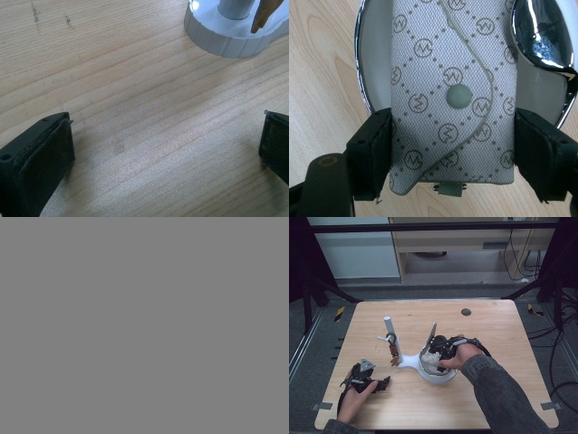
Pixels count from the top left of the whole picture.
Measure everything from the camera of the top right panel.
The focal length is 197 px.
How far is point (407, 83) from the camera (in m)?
0.09
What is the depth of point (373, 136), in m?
0.07
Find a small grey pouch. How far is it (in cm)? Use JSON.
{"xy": [452, 100], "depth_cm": 8.4}
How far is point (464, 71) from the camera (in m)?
0.08
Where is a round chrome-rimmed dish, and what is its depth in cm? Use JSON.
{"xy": [358, 68], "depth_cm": 12.3}
